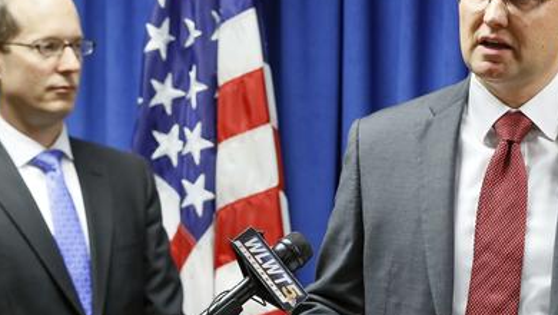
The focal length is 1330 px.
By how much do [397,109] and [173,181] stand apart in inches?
62.9

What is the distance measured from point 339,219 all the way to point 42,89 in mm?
1111

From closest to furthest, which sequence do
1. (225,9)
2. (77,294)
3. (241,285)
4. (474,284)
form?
1. (241,285)
2. (474,284)
3. (77,294)
4. (225,9)

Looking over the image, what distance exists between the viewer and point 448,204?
2.70 metres

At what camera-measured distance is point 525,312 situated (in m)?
2.62

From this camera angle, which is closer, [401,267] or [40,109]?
[401,267]

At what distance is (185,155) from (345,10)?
756mm

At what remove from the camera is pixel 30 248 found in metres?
3.47

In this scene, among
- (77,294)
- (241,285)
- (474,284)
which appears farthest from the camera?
(77,294)

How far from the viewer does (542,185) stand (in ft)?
8.93

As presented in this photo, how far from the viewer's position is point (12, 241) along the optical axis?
3.46m

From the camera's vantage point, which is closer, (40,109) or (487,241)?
(487,241)

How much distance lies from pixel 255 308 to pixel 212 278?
18cm

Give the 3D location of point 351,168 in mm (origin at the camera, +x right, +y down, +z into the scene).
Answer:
(157, 23, 2877)

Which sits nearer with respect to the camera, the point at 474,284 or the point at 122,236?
the point at 474,284

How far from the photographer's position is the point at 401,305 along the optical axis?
270 centimetres

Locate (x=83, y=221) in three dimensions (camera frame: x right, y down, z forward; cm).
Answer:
(-53, 17, 362)

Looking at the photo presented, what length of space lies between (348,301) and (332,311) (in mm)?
46

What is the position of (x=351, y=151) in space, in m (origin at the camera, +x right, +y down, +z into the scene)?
(0.16, -0.01, 2.90)

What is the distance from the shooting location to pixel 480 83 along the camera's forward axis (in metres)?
2.84

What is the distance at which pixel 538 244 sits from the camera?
265 centimetres

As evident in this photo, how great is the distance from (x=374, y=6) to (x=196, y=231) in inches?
39.8

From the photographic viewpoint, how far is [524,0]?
272 cm
